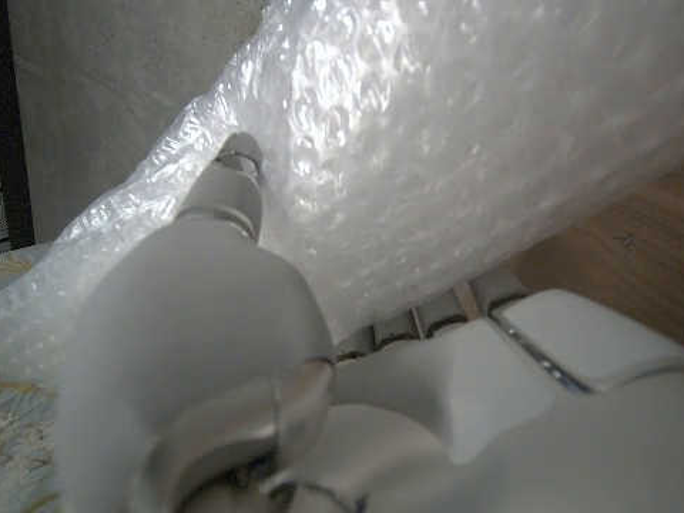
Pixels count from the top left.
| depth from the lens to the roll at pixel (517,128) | 0.09 m |
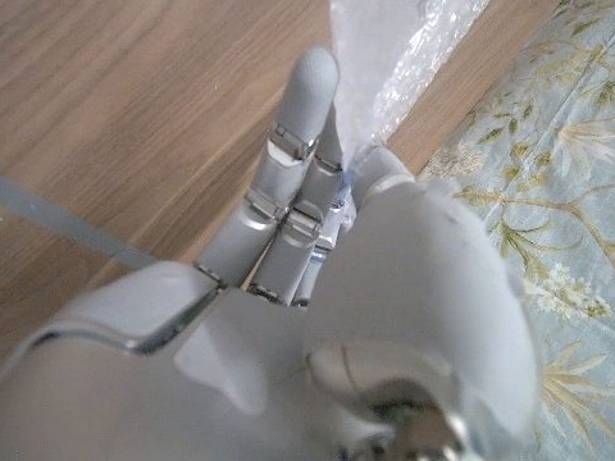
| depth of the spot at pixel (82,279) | 0.29 m |
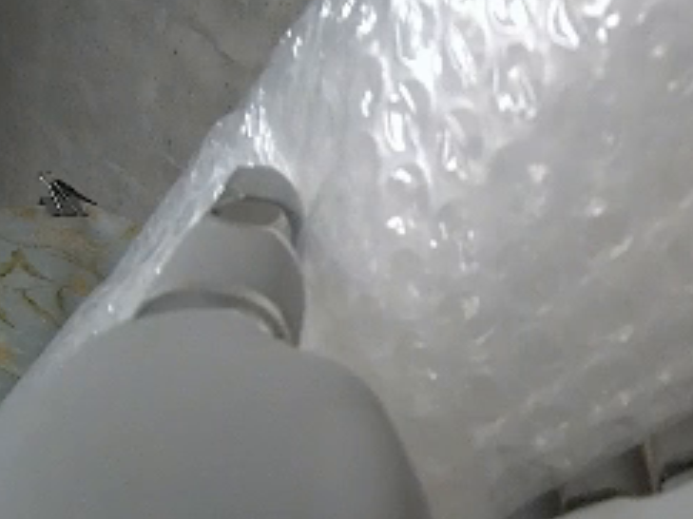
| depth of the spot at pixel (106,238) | 1.00 m |
